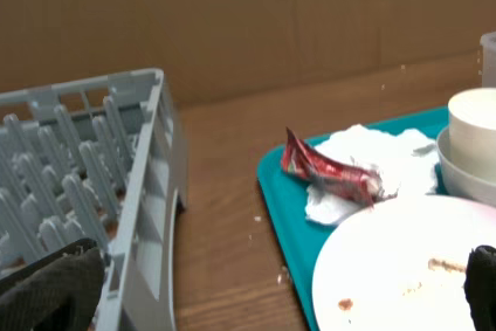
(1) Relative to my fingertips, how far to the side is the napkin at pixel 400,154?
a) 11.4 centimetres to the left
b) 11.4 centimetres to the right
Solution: b) 11.4 centimetres to the right
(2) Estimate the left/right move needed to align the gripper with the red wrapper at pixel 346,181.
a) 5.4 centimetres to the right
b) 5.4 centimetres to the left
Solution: a) 5.4 centimetres to the right
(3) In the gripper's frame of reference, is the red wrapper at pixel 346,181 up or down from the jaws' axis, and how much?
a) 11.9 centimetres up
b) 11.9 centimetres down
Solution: b) 11.9 centimetres down
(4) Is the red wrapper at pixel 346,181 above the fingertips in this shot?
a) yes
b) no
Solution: a) yes
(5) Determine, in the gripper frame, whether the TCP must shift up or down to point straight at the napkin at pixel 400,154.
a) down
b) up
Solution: a) down
